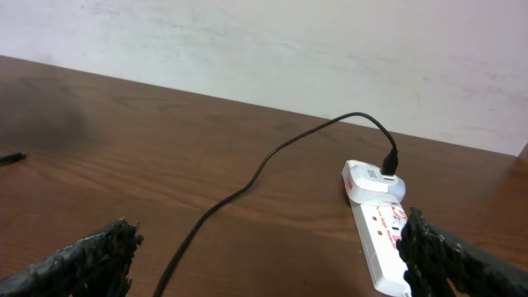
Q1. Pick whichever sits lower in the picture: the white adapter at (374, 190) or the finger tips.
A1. the finger tips

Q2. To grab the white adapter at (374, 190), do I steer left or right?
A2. right

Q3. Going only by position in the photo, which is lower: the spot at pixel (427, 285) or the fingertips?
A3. the spot at pixel (427, 285)

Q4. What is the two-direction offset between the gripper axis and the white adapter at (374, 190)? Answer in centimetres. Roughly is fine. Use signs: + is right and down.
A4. [14, 11]

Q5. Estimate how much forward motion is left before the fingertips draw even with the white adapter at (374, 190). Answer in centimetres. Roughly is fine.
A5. 21

